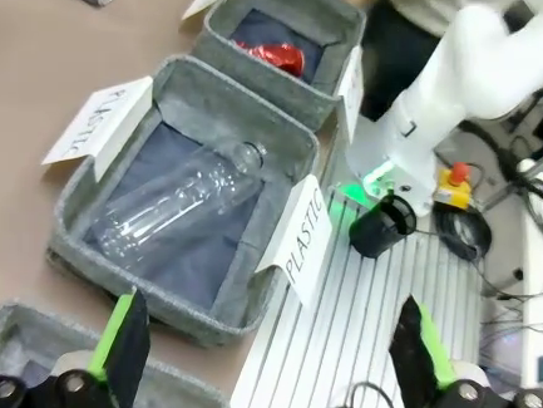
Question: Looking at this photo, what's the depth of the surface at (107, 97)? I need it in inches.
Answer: 19.6

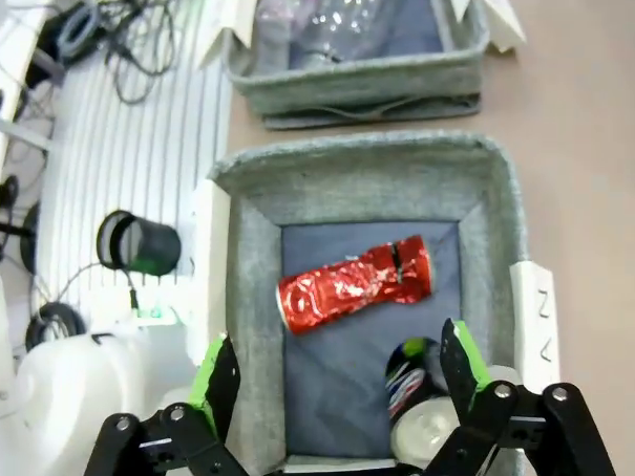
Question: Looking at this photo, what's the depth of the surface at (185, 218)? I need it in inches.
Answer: 21.8

